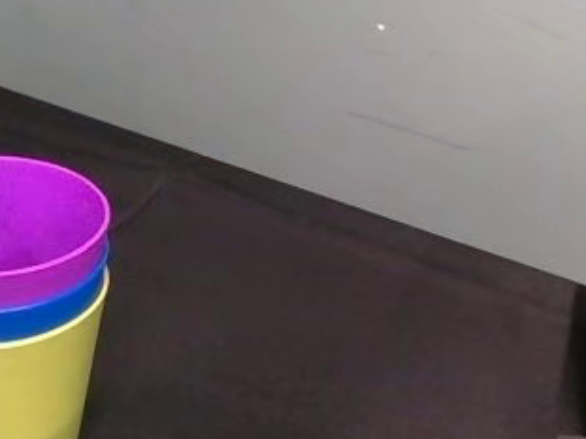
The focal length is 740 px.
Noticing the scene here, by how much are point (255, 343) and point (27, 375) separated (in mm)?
141

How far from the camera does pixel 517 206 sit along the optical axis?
0.691m

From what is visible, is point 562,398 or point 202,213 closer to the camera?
point 562,398

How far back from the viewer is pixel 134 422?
29.1cm

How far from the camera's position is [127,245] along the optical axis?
0.392m

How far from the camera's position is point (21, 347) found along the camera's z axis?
203mm

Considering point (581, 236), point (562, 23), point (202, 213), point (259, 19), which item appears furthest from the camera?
point (259, 19)

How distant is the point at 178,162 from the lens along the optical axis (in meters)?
0.477

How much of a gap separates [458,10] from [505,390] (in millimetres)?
405

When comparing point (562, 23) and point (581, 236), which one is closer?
point (562, 23)

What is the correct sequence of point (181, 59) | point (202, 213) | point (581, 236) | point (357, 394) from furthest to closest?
point (181, 59), point (581, 236), point (202, 213), point (357, 394)

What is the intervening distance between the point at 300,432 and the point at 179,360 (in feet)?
0.204

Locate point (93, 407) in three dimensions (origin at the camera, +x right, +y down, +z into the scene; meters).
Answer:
(-0.077, 0.073, 0.295)

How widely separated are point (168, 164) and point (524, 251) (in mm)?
388

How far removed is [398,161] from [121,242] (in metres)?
0.387

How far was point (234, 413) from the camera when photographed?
11.88 inches

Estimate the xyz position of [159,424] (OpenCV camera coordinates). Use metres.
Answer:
(-0.051, 0.080, 0.292)

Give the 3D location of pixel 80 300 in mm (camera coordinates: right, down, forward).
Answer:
(-59, 23, 213)

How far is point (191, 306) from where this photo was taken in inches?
14.03

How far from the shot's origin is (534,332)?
379 mm

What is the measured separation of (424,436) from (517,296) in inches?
5.15

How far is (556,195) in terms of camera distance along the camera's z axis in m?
0.670

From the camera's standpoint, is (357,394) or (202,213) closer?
(357,394)
